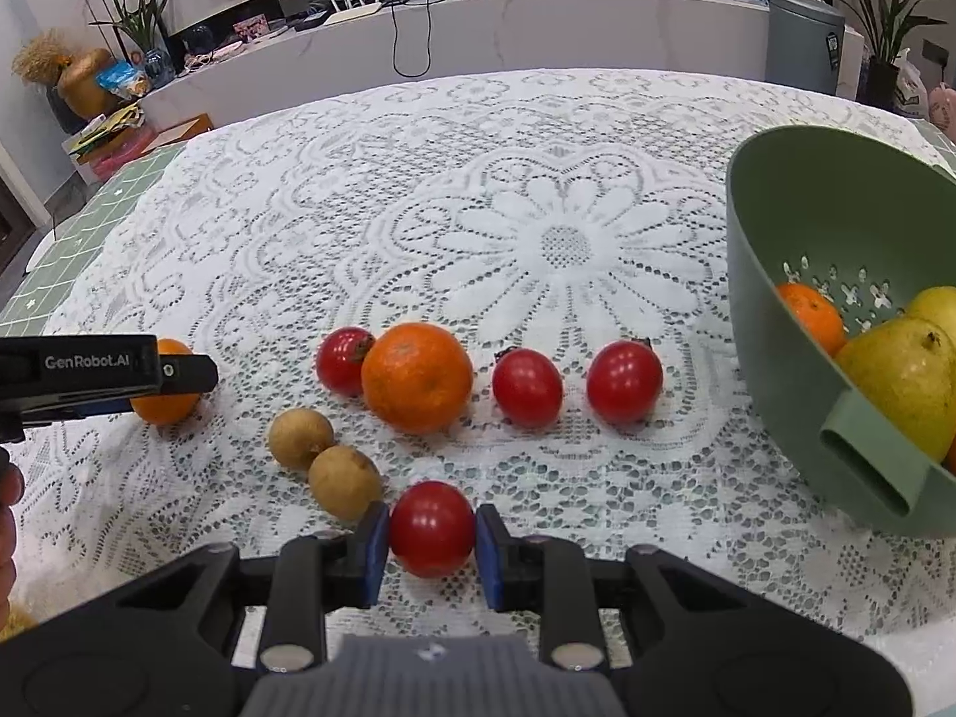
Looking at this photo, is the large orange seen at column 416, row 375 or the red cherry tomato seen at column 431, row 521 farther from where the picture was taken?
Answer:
That would be the large orange.
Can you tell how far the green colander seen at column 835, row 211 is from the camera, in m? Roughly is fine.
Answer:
Approximately 0.18 m.
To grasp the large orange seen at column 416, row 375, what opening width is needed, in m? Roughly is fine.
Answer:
About 0.04 m across.
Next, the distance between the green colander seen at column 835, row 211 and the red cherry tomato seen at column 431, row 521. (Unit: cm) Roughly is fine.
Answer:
The distance is about 26 cm.
